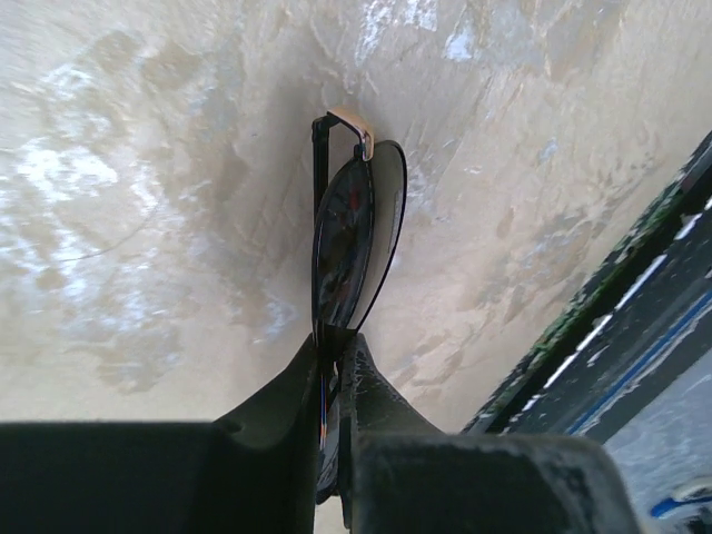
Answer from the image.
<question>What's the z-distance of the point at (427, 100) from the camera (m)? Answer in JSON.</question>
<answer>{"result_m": 0.130}</answer>
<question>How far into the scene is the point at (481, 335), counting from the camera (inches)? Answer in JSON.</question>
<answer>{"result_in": 8.3}</answer>
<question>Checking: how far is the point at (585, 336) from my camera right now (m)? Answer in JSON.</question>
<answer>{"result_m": 0.237}</answer>
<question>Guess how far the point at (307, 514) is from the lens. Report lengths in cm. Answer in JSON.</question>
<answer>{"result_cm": 8.1}</answer>
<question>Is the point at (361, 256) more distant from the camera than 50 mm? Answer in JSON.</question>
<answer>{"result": true}</answer>
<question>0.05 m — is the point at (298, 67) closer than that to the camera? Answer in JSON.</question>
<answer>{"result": false}</answer>
